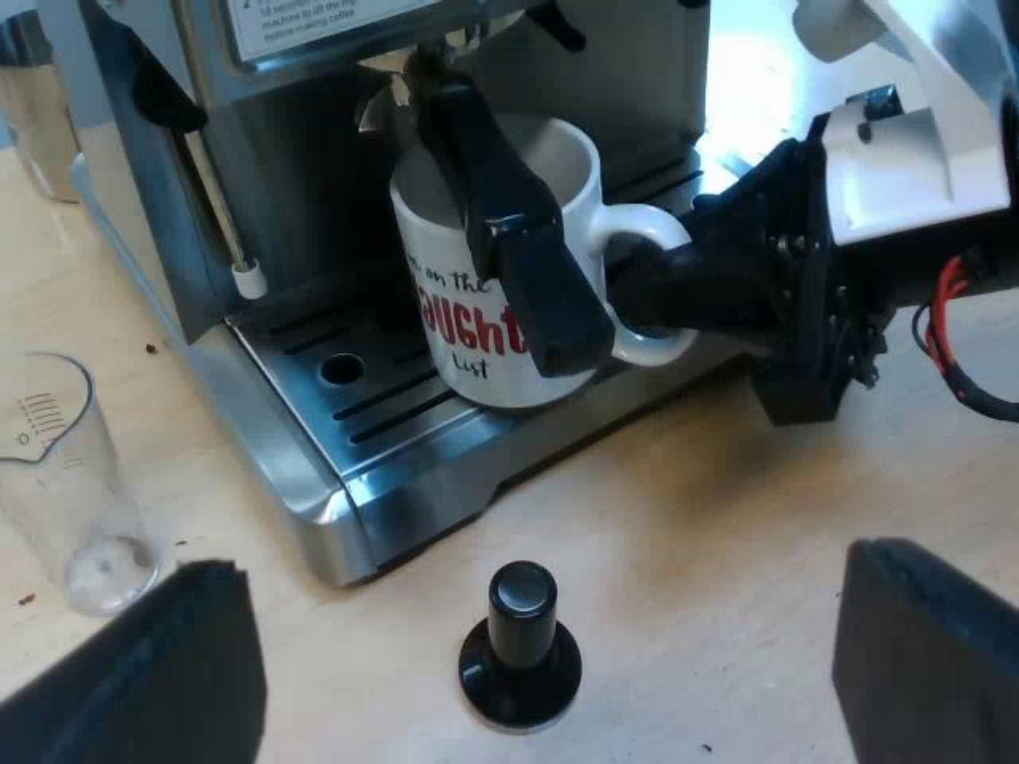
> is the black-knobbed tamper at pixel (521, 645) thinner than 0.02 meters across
no
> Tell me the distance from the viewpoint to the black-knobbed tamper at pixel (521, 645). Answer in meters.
0.354 meters
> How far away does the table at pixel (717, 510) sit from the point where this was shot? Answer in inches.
17.8 inches
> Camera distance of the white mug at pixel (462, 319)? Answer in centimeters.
37.2 centimeters
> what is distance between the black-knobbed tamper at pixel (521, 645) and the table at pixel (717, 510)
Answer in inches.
5.5 inches
